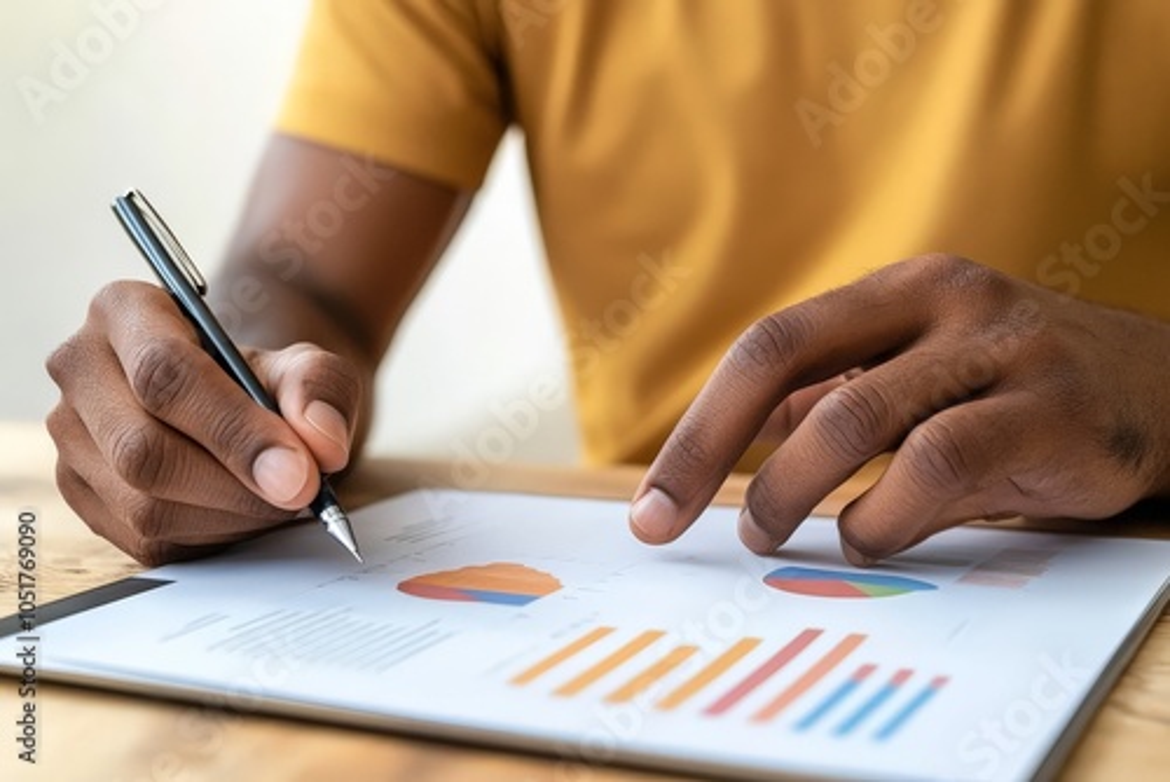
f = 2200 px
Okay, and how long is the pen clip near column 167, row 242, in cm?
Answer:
approximately 3.9 centimetres
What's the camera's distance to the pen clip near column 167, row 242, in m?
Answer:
approximately 0.677 metres
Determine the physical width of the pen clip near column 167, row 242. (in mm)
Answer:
approximately 5 millimetres
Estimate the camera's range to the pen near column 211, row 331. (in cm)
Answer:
approximately 66.0 centimetres
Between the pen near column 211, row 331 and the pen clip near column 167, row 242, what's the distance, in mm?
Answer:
approximately 37 millimetres
